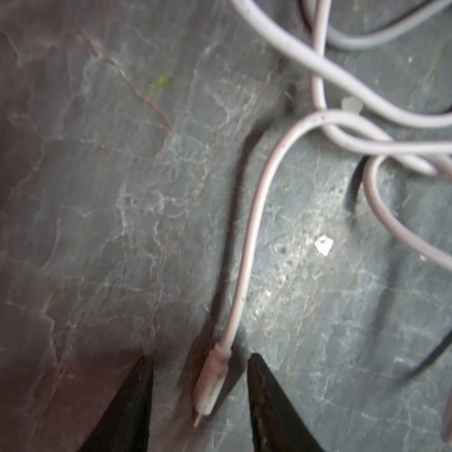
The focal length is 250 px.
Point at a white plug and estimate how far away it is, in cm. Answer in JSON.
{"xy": [208, 387], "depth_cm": 9.5}
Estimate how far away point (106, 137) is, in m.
0.088
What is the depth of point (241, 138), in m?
0.092
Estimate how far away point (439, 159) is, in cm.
9.2
